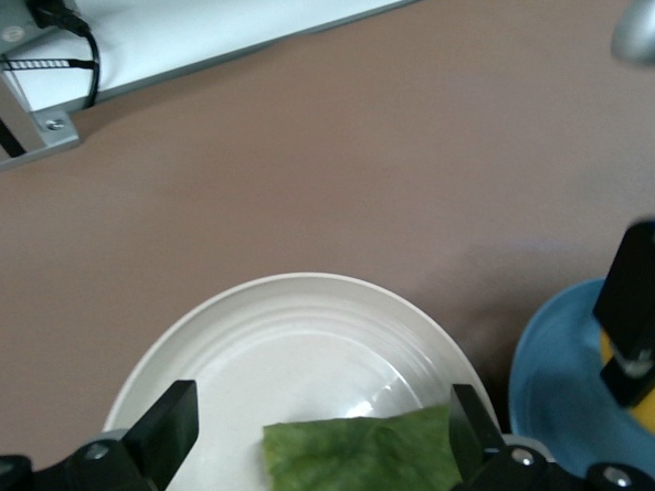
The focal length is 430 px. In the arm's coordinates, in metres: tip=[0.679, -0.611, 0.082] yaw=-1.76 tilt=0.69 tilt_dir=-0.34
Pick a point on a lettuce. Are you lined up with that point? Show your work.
Lettuce: pixel (359, 460)
Where the gripper would land if it went straight down: (318, 432)
Gap right in the image ≈ 0.021 m
Gap up in the image ≈ -0.013 m
Image right, in the arm's axes = (cos(yaw), sin(yaw)) = (cos(-1.76), sin(-1.76)) = (-0.188, -0.982)
Image up, in the arm's axes = (-sin(yaw), cos(yaw)) = (0.982, -0.188)
Move = gap right × image right + gap up × image up = 0.021 × (-0.188, -0.982) + (-0.013) × (0.982, -0.188) = (-0.017, -0.018) m
New position = tip + move = (0.679, -0.611) + (-0.017, -0.018) = (0.662, -0.629) m
Length of the move = √((-0.017)² + (-0.018)²) = 0.025 m
Lined up (within 0.02 m)? 0.025 ≥ 0.02, so no
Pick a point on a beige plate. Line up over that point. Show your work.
Beige plate: pixel (272, 327)
Where the gripper would land if it went straight down: (318, 432)
Gap right in the image ≈ -0.028 m
Gap up in the image ≈ 0.061 m
Image right, in the arm's axes = (cos(yaw), sin(yaw)) = (cos(-1.76), sin(-1.76)) = (-0.188, -0.982)
Image up, in the arm's axes = (-sin(yaw), cos(yaw)) = (0.982, -0.188)
Move = gap right × image right + gap up × image up = -0.028 × (-0.188, -0.982) + 0.061 × (0.982, -0.188) = (0.065, 0.016) m
New position = tip + move = (0.679, -0.611) + (0.065, 0.016) = (0.744, -0.595) m
Length of the move = √(0.065² + 0.016²) = 0.067 m
Lined up before moving (within 0.02 m)? 0.067 ≥ 0.02, so no
